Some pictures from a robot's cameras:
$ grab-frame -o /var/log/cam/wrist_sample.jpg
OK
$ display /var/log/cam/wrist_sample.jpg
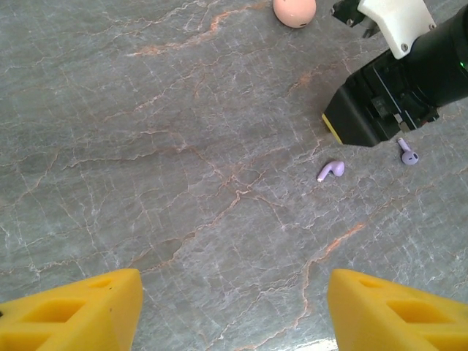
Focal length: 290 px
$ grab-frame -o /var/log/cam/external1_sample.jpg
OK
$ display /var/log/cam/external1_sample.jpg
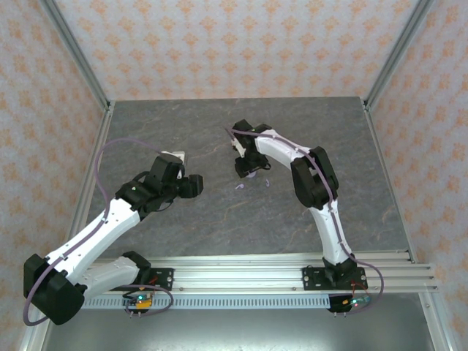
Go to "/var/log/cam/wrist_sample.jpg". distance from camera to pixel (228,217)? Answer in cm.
26.2 centimeters
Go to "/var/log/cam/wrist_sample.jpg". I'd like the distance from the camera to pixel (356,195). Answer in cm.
30.1 centimeters
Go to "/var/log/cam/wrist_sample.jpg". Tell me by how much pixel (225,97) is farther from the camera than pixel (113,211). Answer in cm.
4.9 centimeters
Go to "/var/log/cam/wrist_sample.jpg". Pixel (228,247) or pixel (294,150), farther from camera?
pixel (294,150)
